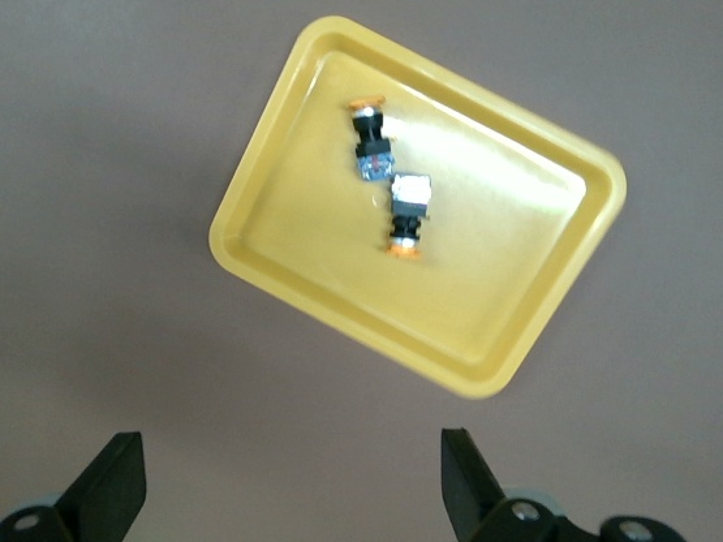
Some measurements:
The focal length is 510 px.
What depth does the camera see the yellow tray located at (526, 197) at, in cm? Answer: Close to 48.5 cm.
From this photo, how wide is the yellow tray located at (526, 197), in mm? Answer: Approximately 331 mm.
